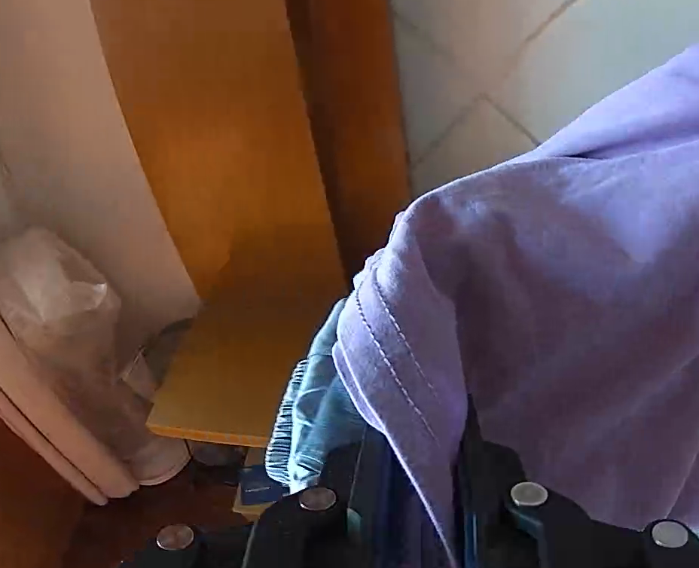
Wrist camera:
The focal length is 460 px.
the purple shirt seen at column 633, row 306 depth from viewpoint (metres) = 0.122
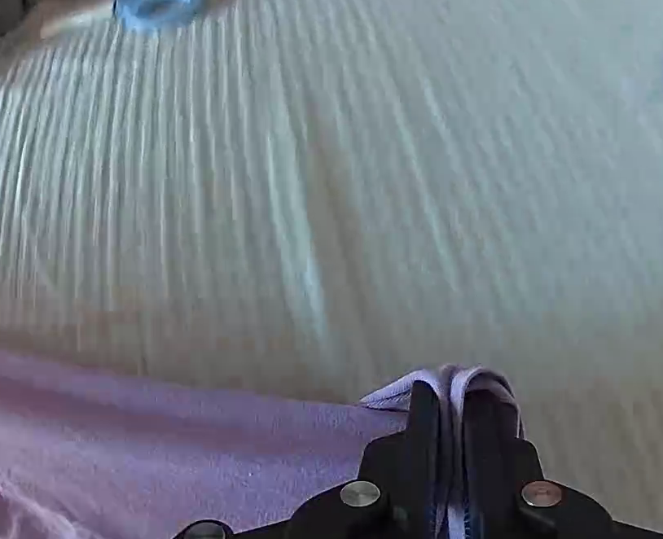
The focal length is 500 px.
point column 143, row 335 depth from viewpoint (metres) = 0.186
